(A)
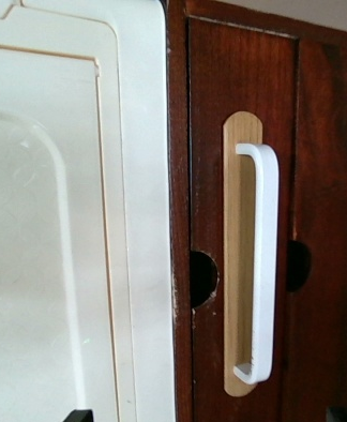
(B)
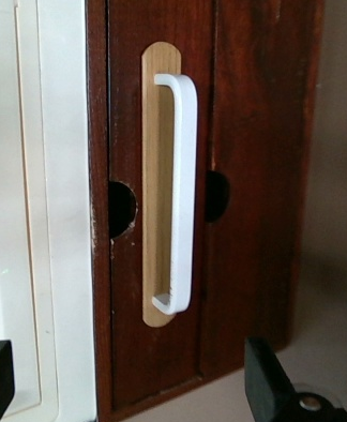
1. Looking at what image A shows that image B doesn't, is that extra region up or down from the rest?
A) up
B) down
A
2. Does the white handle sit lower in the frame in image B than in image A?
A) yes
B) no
B
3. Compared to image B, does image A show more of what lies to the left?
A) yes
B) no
A
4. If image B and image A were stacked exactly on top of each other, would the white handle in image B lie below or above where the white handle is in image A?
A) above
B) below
A
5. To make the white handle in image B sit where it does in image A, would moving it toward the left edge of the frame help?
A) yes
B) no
B
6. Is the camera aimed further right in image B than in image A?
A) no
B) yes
B
